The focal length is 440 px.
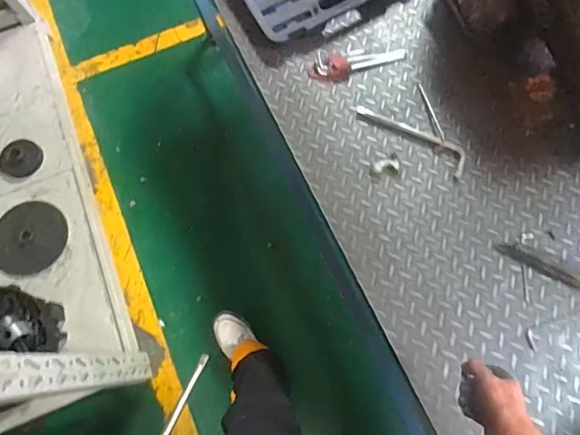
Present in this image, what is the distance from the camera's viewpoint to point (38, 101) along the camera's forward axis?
5.508 feet

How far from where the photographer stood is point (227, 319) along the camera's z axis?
4.460 ft

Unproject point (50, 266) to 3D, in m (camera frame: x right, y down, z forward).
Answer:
(-0.773, 0.160, 1.503)

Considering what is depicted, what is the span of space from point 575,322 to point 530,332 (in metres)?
0.085

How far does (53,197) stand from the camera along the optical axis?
158.1 centimetres

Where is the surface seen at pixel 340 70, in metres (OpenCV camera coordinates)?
(0.109, -0.313, 0.943)

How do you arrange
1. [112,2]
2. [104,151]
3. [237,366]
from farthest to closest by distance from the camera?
[112,2] > [104,151] > [237,366]

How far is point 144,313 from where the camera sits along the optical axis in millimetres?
1521

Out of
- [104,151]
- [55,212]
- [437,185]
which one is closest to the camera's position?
[437,185]

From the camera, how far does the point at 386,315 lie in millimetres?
796

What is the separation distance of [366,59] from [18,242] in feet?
4.205

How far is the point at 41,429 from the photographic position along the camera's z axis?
144.5 cm

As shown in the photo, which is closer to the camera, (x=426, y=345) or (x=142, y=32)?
(x=426, y=345)

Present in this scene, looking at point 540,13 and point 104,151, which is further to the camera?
point 104,151

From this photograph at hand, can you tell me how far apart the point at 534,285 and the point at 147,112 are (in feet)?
4.852

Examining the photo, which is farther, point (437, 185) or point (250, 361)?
point (250, 361)

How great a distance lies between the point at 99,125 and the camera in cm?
178.0

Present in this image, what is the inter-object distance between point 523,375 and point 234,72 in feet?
4.418

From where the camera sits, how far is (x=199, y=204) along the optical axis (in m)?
1.641

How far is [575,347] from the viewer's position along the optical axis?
0.754 m

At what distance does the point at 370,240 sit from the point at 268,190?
765mm

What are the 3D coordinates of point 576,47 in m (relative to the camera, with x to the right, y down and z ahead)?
(0.544, -0.322, 0.805)

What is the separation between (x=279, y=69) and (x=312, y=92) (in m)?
0.089
